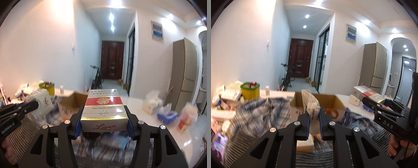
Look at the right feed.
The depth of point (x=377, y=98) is 14.0 centimeters.
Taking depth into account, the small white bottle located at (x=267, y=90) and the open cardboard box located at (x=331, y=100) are 43.4 centimeters apart.
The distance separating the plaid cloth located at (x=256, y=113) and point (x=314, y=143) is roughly 26.9 centimeters.
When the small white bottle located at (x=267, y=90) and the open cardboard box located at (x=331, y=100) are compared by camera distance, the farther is the small white bottle.
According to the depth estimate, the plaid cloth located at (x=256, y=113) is 26.7 centimeters from the camera.
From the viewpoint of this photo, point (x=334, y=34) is 143.3 centimeters away.
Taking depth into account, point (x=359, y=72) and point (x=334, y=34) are 116.3 centimeters apart.
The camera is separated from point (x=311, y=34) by 335.7 centimeters.
